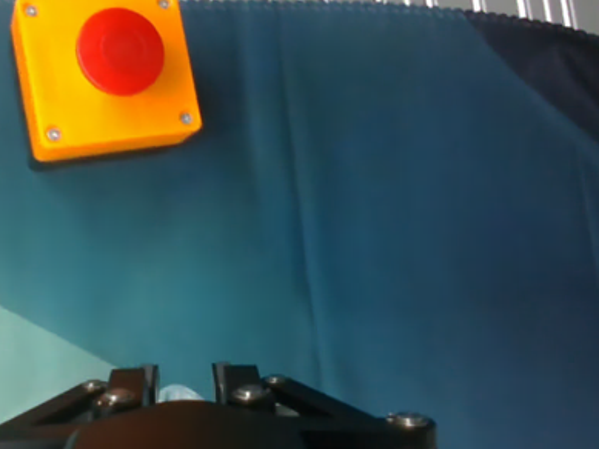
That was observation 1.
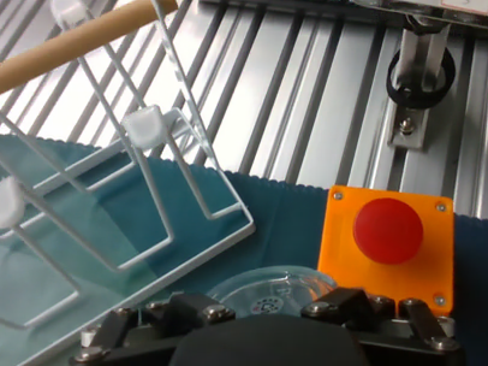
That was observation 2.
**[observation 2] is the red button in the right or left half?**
right

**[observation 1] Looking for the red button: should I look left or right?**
left

